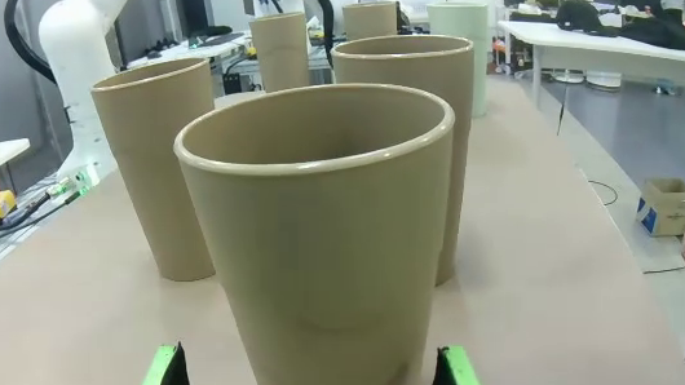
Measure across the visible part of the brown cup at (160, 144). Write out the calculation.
Real span ≈ 17.2 cm
Opposite edges: (148, 65), (181, 281)
Span in pixels = √((181 - 148)² + (281 - 65)²) = 219 px
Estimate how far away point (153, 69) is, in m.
0.34
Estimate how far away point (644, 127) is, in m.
2.85
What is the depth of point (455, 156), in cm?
25.6
